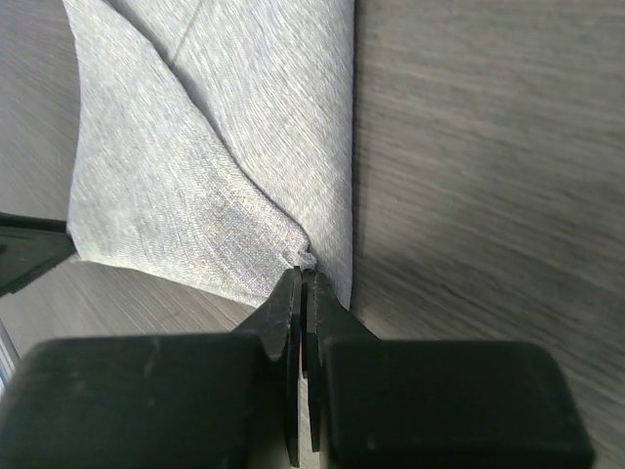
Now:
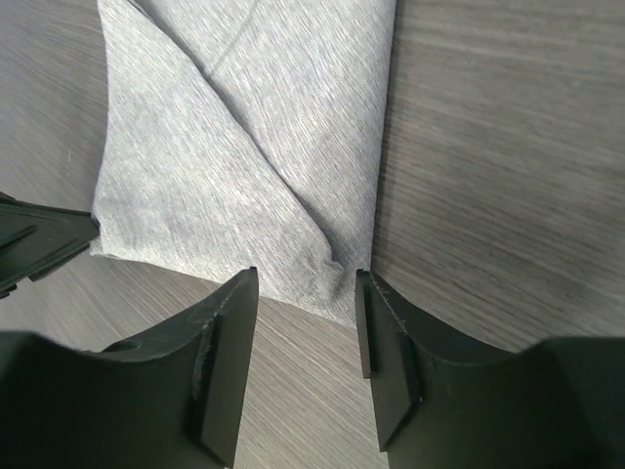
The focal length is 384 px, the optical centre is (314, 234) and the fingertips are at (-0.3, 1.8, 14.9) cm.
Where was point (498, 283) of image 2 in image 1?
[497, 287]
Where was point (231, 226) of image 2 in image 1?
[191, 222]
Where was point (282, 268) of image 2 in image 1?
[254, 264]
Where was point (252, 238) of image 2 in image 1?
[214, 235]
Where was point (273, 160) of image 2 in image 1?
[234, 152]
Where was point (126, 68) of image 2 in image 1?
[93, 61]
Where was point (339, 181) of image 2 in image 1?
[305, 171]
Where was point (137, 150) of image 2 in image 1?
[102, 146]
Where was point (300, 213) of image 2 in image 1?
[266, 206]
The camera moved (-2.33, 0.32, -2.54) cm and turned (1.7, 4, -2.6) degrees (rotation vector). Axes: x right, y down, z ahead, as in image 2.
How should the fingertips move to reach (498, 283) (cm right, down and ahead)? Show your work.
Same point in image 1: (497, 287)
Lens distortion: small
Corrected for the turn = (497, 287) rotated by (-1.7, -4, 2.6) degrees = (463, 304)
Parallax in x = 463 - 498 = -35 px
Pixels from centre = 463 - 314 = 149 px
Depth = (focal length × move right - pixels from centre × move ahead) / parallax = (384 × (-2.33) - 149 × (-2.54)) / (-35) = (-894.72 - (-378.46)) / (-35) = -516.26 / (-35) = 14.8 cm
Right of the camera = (x - centre x) × depth / focal length = (498 - 314) × 14.8 / 384 = 7.1 cm
Down from the camera = (y - centre y) × depth / focal length = (283 - 234) × 14.8 / 384 = 1.9 cm
Offset = (right, down, depth) - fingertips = (7.1, 1.9, 14.8) - (-0.3, 1.8, 14.9) = (7.4, 0.1, -0.1) cm
Between the fingers? no
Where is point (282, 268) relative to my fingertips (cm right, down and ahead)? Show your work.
Same point in image 1: (254, 264)
Lens distortion: small
Corrected for the turn = (254, 264) rotated by (-1.7, -4, 2.6) degrees = (224, 273)
Parallax in x = 224 - 282 = -58 px
Pixels from centre = 224 - 314 = -90 px
Depth = (focal length × move right - pixels from centre × move ahead) / parallax = (384 × (-2.33) - (-90) × (-2.54)) / (-58) = (-894.72 - 228.6) / (-58) = -1123.32 / (-58) = 19.4 cm
Right of the camera = (x - centre x) × depth / focal length = (282 - 314) × 19.4 / 384 = -1.6 cm
Down from the camera = (y - centre y) × depth / focal length = (268 - 234) × 19.4 / 384 = 1.7 cm
Offset = (right, down, depth) - fingertips = (-1.6, 1.7, 19.4) - (-0.3, 1.8, 14.9) = (-1.3, -0.1, 4.5) cm
Between the fingers? no
